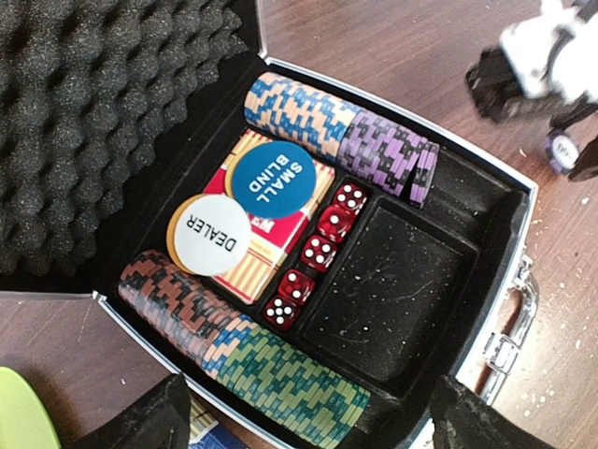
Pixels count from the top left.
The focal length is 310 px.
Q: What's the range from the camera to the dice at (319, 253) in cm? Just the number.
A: 17.8
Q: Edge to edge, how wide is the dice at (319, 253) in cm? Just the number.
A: 1.7
